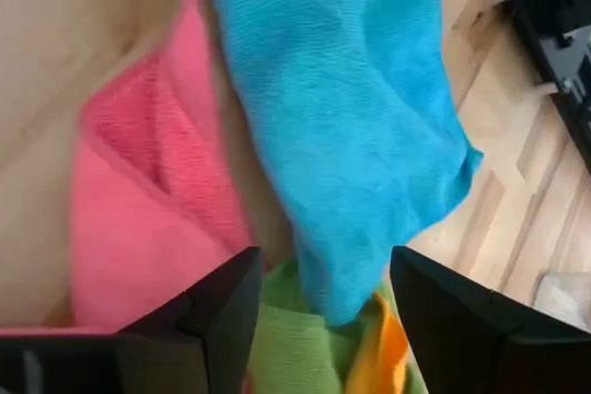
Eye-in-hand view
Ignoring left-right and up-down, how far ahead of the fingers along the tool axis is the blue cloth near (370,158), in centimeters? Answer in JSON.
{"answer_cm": 9.6}
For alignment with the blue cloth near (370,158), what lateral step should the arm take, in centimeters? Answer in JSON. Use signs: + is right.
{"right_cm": 2.9}
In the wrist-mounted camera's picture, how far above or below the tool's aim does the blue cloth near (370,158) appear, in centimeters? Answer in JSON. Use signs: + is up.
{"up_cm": 0.8}
